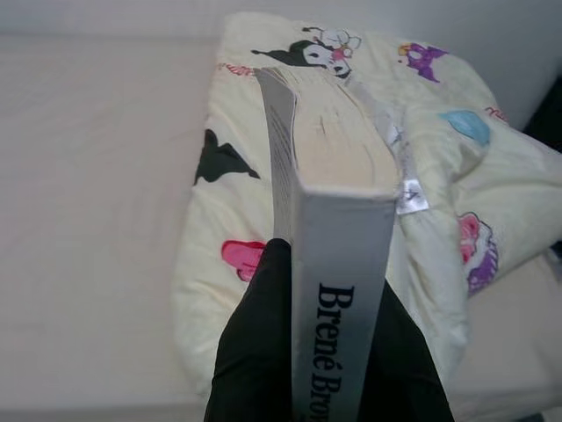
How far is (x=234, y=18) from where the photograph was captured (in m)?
0.84

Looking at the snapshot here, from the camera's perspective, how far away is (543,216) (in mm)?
486

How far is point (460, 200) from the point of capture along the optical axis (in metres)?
0.47

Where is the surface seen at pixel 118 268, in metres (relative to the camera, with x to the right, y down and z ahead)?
(-0.218, 0.077, 0.471)

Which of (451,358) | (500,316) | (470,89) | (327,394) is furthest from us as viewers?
(470,89)

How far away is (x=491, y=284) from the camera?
480mm

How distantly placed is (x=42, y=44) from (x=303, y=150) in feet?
3.47

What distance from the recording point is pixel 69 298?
45.1cm

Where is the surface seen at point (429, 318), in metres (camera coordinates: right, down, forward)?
(0.139, 0.104, 0.341)

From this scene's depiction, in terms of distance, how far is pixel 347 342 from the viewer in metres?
0.06

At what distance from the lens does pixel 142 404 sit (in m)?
0.36

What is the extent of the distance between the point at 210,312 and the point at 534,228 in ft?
1.41

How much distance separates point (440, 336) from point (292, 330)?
328 millimetres

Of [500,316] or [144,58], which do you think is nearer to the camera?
[500,316]

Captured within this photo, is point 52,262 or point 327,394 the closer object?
point 327,394

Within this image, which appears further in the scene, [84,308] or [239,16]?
[239,16]

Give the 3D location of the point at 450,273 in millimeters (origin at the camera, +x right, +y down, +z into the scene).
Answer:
(166, 63, 354)

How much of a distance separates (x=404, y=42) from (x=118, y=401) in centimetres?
87.5

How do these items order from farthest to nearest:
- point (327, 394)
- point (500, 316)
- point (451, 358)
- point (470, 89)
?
point (470, 89)
point (500, 316)
point (451, 358)
point (327, 394)

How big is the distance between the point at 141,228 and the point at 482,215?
18.04 inches

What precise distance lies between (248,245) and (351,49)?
58.1 centimetres

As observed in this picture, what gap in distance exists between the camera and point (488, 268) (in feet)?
1.41

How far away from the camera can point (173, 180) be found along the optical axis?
566 millimetres
